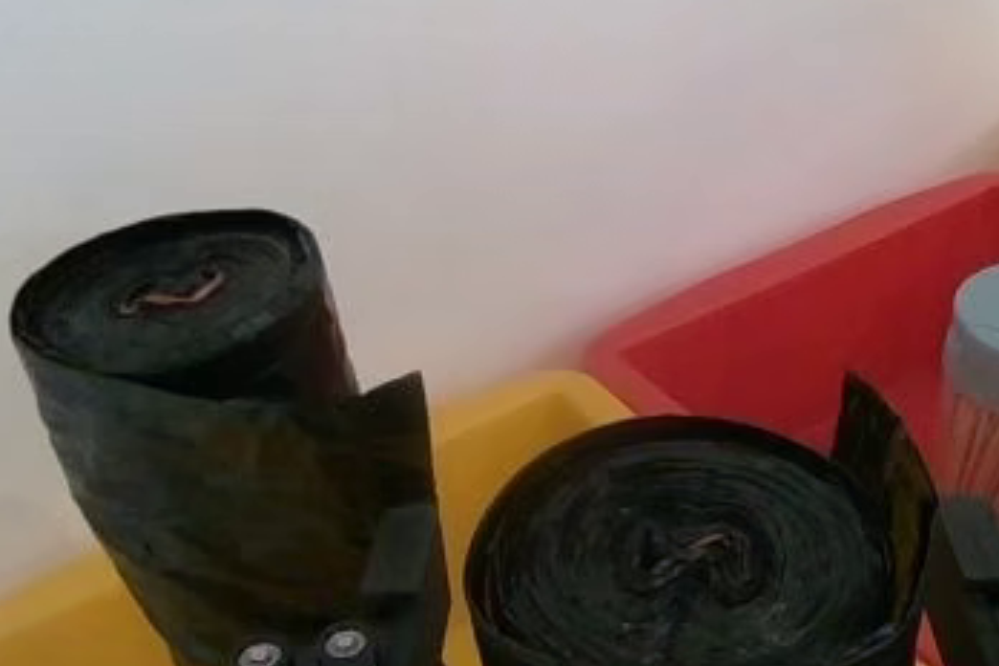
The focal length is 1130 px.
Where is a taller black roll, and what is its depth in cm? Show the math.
Position in the image: (231, 466)
Endpoints: (97, 537), (355, 386)
Size in the image = √((355 - 97)² + (537 - 386)²) = 299 px
Real size ≈ 4.7 cm
Depth = focal length · real size / size in the image = 1130 · 4.7 / 299 = 17.8 cm
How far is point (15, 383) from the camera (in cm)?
23.3
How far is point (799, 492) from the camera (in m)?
0.14
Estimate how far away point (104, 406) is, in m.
0.16
